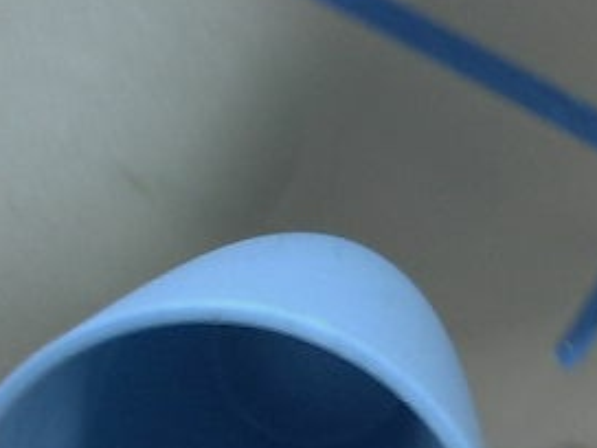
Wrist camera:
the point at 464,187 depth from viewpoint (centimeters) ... 27.3
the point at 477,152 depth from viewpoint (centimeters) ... 27.0
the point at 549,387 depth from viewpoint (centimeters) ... 28.4
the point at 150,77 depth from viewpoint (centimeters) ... 27.6
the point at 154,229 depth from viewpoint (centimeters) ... 28.6
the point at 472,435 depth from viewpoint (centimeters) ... 15.2
